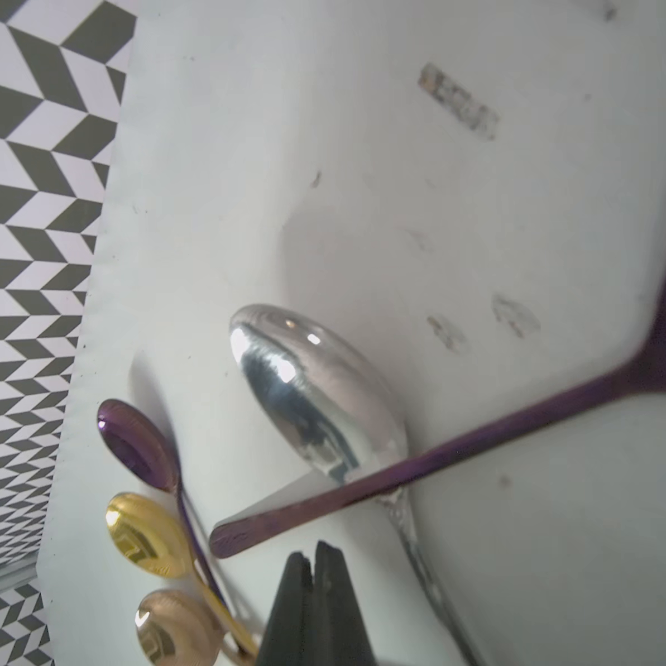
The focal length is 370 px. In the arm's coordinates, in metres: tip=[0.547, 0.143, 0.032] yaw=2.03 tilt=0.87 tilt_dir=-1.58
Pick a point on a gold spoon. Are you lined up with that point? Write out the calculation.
Gold spoon: at (146, 531)
Going straight down, the gripper lands at: (335, 542)
Gap right in the image ≈ -0.093 m
Gap up in the image ≈ -0.033 m (as if seen from straight overhead; perspective puts the point's pixel above the landing spot)
Image right, in the arm's axes = (cos(yaw), sin(yaw)) = (cos(2.03), sin(2.03)) = (-0.443, 0.896)
Image up, in the arm's axes = (-sin(yaw), cos(yaw)) = (-0.896, -0.443)
Move = gap right * image right + gap up * image up = -0.093 * (-0.443, 0.896) + (-0.033) * (-0.896, -0.443) = (0.071, -0.069) m
New position = tip + move = (0.547, 0.143) + (0.071, -0.069) = (0.618, 0.074) m
Distance to move = sqrt(0.071^2 + (-0.069)^2) = 0.099 m
Lined up (within 0.02 m)? 0.099 >= 0.02, so no
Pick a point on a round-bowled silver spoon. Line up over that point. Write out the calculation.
Round-bowled silver spoon: at (328, 401)
Going straight down, the gripper lands at: (335, 542)
Gap right in the image ≈ 0.009 m
Gap up in the image ≈ 0.041 m
Image right, in the arm's axes = (cos(yaw), sin(yaw)) = (cos(2.03), sin(2.03)) = (-0.443, 0.896)
Image up, in the arm's axes = (-sin(yaw), cos(yaw)) = (-0.896, -0.443)
Move = gap right * image right + gap up * image up = 0.009 * (-0.443, 0.896) + 0.041 * (-0.896, -0.443) = (-0.041, -0.010) m
New position = tip + move = (0.547, 0.143) + (-0.041, -0.010) = (0.506, 0.133) m
Distance to move = sqrt((-0.041)^2 + (-0.010)^2) = 0.042 m
Lined up already (within 0.02 m)? 0.042 >= 0.02, so no
